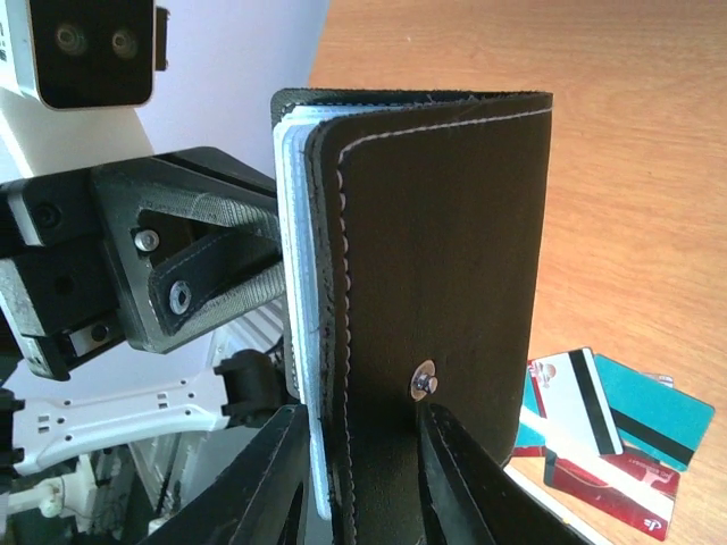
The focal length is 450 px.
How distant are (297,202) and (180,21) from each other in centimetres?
70.9

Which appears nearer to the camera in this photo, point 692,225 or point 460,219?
point 460,219

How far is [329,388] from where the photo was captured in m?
0.08

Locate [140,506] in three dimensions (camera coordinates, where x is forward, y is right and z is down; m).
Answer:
(1.362, -0.678, 0.733)

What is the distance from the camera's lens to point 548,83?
42.2 cm

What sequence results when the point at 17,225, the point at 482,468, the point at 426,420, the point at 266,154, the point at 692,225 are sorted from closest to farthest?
the point at 482,468 < the point at 426,420 < the point at 17,225 < the point at 692,225 < the point at 266,154

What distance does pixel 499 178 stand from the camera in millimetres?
96

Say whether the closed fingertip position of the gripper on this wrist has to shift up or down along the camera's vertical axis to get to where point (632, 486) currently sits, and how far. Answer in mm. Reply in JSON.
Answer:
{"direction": "down", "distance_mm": 136}

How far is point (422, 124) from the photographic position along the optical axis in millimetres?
75

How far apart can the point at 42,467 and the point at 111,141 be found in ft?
1.33

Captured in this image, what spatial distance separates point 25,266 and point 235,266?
62 millimetres

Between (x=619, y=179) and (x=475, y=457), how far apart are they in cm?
37.6

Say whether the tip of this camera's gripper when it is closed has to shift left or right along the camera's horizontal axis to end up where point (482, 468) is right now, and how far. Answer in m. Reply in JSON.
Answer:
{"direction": "right", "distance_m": 0.017}

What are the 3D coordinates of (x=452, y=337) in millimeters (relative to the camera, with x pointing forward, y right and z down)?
(98, 20, 15)

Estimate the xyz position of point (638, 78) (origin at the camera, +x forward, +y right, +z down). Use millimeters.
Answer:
(366, 231, -158)

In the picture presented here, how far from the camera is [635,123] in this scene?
1.197ft

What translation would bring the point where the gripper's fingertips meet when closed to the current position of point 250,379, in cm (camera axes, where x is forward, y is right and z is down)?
(42.7, -12.9, 9.6)

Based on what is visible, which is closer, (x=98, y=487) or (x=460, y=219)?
(x=460, y=219)

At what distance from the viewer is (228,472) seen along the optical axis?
6.4cm

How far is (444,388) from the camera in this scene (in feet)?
0.33

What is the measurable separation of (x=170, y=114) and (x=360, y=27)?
30.7 cm

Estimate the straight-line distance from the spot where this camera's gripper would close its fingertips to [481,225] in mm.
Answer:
50

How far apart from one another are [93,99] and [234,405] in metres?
0.42

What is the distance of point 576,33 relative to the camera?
0.41 meters

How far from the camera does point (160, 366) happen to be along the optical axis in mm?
807

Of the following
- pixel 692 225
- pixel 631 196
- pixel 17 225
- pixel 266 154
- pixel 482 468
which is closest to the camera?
pixel 482 468

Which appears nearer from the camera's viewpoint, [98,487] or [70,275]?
[70,275]
